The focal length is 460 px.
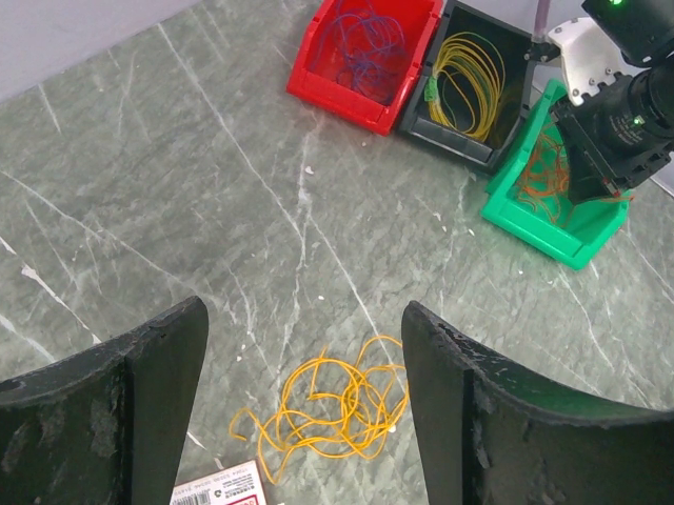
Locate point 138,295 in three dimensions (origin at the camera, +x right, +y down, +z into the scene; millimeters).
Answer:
(-173, 37, 389)

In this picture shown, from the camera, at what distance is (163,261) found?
1.331 feet

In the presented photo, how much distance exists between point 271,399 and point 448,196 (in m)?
0.29

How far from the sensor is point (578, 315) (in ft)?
1.61

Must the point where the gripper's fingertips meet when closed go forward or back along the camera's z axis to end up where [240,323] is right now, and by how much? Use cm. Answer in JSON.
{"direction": "forward", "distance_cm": 25.1}

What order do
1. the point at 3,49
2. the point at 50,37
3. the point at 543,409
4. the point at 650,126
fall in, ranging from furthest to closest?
1. the point at 50,37
2. the point at 3,49
3. the point at 650,126
4. the point at 543,409

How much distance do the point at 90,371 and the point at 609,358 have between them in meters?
0.52

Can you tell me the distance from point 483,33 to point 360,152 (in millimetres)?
219

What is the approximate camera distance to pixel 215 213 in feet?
1.44

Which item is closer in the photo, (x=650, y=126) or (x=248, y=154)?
(x=650, y=126)

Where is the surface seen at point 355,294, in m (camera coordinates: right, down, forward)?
(0.017, 0.040, 0.438)

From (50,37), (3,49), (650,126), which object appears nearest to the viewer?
(650,126)

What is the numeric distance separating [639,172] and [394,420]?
0.30 meters

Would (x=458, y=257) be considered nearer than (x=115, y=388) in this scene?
No

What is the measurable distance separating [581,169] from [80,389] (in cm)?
48.2

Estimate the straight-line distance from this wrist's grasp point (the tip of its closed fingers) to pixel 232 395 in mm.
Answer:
258

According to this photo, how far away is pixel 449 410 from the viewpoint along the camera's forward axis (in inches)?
3.80

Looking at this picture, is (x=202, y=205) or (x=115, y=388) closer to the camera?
(x=115, y=388)

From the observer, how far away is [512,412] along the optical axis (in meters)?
0.07

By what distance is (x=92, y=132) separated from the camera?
1.445 feet

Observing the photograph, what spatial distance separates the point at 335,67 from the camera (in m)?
0.54

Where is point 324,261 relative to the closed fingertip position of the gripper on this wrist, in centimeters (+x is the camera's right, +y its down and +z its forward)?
(-0.1, -1.0, 29.6)

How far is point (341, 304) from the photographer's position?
43.1cm

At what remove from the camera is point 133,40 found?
49.9 cm

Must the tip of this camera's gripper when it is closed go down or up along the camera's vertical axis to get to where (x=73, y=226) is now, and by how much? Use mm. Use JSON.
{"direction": "up", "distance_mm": 42}

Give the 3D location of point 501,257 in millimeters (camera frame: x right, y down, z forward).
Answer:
(178, 5, 497)

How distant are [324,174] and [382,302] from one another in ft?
0.49
